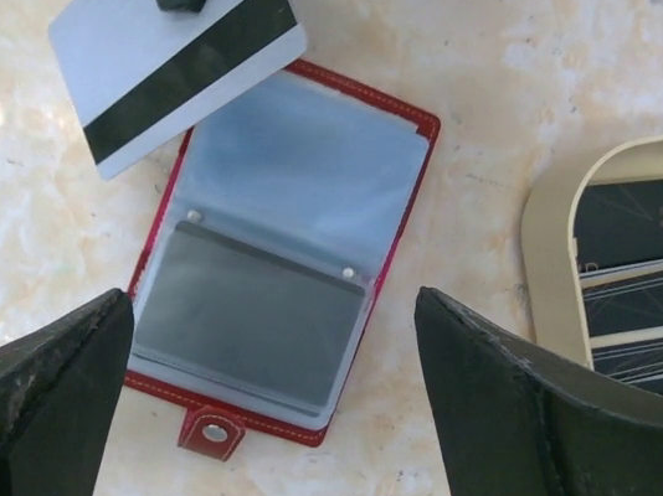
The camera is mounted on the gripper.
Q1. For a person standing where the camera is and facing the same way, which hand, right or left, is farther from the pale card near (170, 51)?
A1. right

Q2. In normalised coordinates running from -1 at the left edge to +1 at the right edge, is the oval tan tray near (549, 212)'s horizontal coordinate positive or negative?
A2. positive

